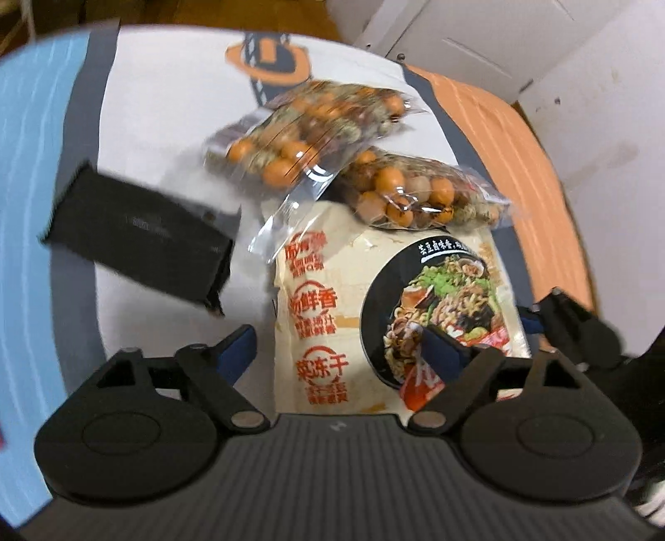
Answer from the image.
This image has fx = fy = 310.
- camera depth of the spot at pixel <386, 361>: 14 cm
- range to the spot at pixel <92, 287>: 13 cm
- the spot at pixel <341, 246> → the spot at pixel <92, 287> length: 14 cm
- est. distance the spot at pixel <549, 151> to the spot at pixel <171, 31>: 169 cm
